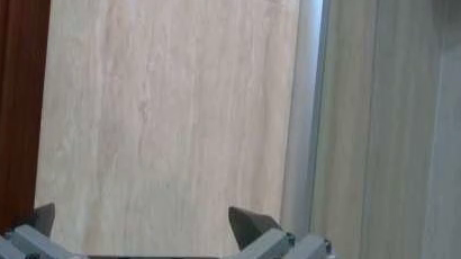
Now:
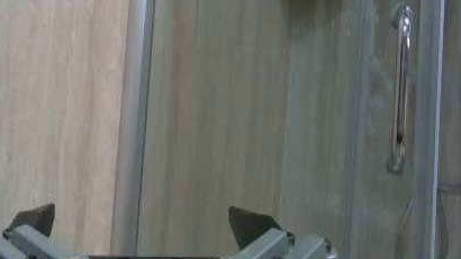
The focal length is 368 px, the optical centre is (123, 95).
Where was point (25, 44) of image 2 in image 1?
[215, 68]
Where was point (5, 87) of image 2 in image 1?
[198, 112]
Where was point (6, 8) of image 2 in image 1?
[201, 33]
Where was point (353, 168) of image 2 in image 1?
out of view
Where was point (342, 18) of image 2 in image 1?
out of view
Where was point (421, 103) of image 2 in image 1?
out of view
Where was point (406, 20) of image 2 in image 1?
out of view
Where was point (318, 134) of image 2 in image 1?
out of view
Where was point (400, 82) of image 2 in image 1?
out of view
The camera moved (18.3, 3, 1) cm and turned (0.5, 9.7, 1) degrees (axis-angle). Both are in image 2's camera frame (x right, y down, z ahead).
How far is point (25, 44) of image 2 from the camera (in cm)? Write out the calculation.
Match in image 1: (215, 68)
Lens distortion: small, but non-square pixels can throw off triangulation
Estimated depth ≈ 53.4 cm
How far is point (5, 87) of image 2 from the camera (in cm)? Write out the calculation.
Match in image 1: (198, 112)
Lens distortion: small
Without the rotation = (198, 112) rotated by (-0.5, -9.7, -1) degrees = (135, 114)
Disparity in x = 135 − 5 = 130 px
Pixels from centre = 135 − 123 = 12 px
Depth = (focal length × move right − pixels from centre × move ahead) ÷ disparity = (368 × 18.3 − 12 × 1) ÷ 130 = (6734.4 − 12) ÷ 130 = 6722.4 ÷ 130 = 51.7 cm
